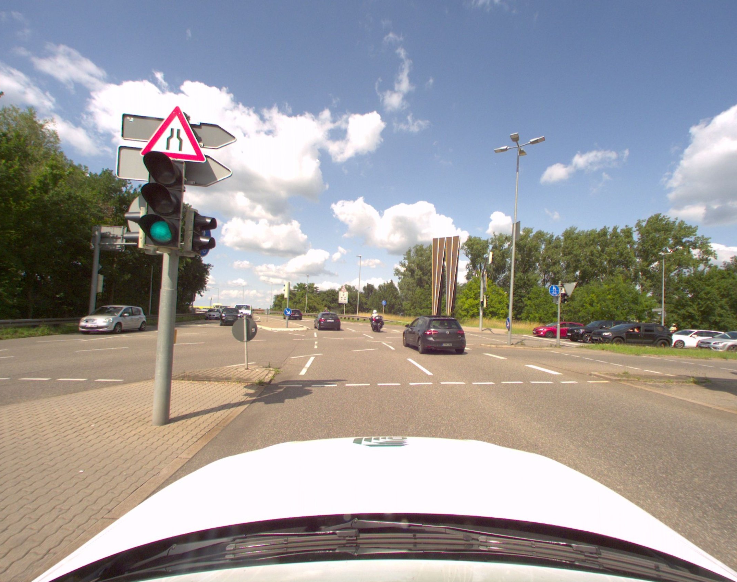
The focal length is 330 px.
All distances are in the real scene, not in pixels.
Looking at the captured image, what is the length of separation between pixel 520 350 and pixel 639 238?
82205 millimetres

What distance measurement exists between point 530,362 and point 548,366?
2.91 ft

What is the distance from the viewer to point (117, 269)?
2984 cm

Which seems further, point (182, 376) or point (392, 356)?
point (392, 356)

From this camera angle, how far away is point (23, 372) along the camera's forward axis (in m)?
7.41

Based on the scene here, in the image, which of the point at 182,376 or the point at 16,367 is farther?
the point at 16,367

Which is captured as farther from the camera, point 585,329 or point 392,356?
point 585,329

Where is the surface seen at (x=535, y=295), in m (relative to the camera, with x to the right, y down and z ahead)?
(35.88, 0.99, 70.86)

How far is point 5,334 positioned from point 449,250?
1651 inches

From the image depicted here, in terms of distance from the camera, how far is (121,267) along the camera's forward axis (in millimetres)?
30048

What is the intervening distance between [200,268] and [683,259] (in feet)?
287

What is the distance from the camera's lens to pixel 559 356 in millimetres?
12551

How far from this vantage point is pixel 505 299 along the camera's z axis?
7323 cm

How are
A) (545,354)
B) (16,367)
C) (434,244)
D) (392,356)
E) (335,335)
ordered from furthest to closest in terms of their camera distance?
(434,244), (335,335), (545,354), (392,356), (16,367)

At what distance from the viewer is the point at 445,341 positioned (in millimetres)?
11712

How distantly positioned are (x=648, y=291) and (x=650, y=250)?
10895 millimetres

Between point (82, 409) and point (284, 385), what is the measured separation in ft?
10.6

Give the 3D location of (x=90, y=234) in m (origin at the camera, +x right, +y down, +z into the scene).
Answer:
(-16.74, -3.28, 20.62)

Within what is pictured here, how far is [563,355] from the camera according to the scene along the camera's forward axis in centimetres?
1314

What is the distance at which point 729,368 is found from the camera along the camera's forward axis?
11.2 m

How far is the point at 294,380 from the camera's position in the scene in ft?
24.6

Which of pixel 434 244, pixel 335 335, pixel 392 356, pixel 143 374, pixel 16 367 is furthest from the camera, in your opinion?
pixel 434 244

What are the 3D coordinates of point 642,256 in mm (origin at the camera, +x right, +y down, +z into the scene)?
(65383, -8041, 78338)
